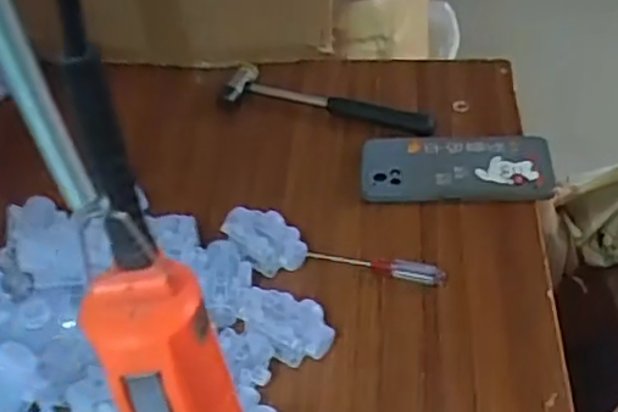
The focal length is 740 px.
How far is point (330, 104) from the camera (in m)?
0.699
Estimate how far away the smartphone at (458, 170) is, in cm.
64.5
